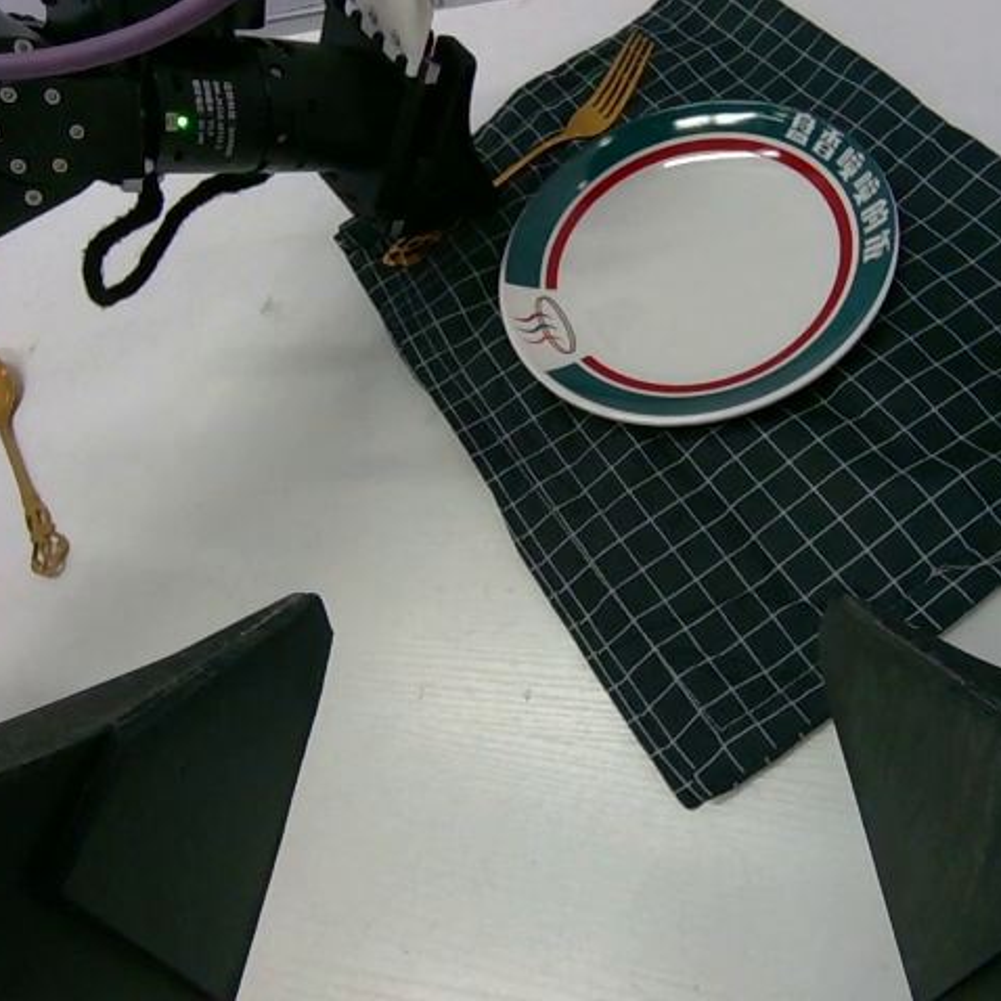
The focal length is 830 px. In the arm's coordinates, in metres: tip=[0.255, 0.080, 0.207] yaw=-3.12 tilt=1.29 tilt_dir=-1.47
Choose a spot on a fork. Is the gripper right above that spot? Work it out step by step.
Fork: pixel (581, 118)
Going straight down, the gripper lands at: (717, 753)
Error right in the picture ≈ -0.055 m
Error up in the picture ≈ 0.369 m
Picture right, in the arm's axes = (cos(yaw), sin(yaw)) = (cos(-3.12), sin(-3.12)) = (-1.000, -0.022)
Picture up, in the arm's axes = (-sin(yaw), cos(yaw)) = (0.022, -1.000)
Move = error right · picture right + error up · picture up = -0.055 · (-1.000, -0.022) + 0.369 · (0.022, -1.000) = (0.063, -0.368) m
New position = tip + move = (0.255, 0.080) + (0.063, -0.368) = (0.318, -0.288) m
Distance to move = √(0.063² + (-0.368)²) = 0.373 m
Lined up (within 0.02 m)? 0.373 ≥ 0.02, so no
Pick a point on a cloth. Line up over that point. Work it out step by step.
Cloth: pixel (744, 541)
Going straight down, the gripper lands at: (717, 753)
Error right in the picture ≈ 0.018 m
Error up in the picture ≈ 0.091 m
Picture right, in the arm's axes = (cos(yaw), sin(yaw)) = (cos(-3.12), sin(-3.12)) = (-1.000, -0.022)
Picture up, in the arm's axes = (-sin(yaw), cos(yaw)) = (0.022, -1.000)
Move = error right · picture right + error up · picture up = 0.018 · (-1.000, -0.022) + 0.091 · (0.022, -1.000) = (-0.016, -0.091) m
New position = tip + move = (0.255, 0.080) + (-0.016, -0.091) = (0.239, -0.011) m
Distance to move = √((-0.016)² + (-0.091)²) = 0.092 m
Lined up before moving (within 0.02 m)? 0.092 ≥ 0.02, so no
